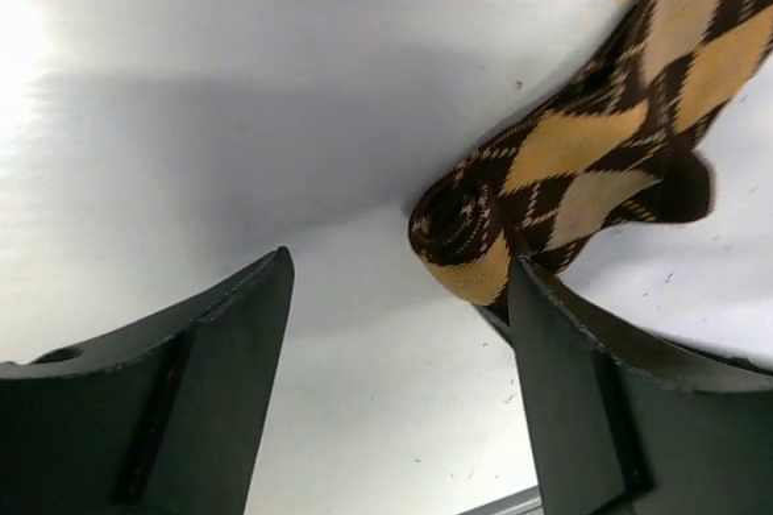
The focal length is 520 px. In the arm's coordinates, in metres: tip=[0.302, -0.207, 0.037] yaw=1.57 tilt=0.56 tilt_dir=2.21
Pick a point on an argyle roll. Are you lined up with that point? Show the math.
Argyle roll: at (601, 157)
Going straight down, the gripper lands at: (360, 210)
Gap right in the image ≈ 0.091 m
Gap up in the image ≈ 0.006 m
Image right, in the arm's axes = (cos(yaw), sin(yaw)) = (cos(1.57), sin(1.57)) = (0.001, 1.000)
Image up, in the arm's axes = (-sin(yaw), cos(yaw)) = (-1.000, 0.001)
Move = gap right * image right + gap up * image up = 0.091 * (0.001, 1.000) + 0.006 * (-1.000, 0.001) = (-0.006, 0.091) m
Target = tip + move = (0.302, -0.207) + (-0.006, 0.091) = (0.296, -0.116) m
Distance to move = sqrt((-0.006)^2 + 0.091^2) = 0.091 m
Lined up (within 0.02 m)? 0.091 >= 0.02, so no
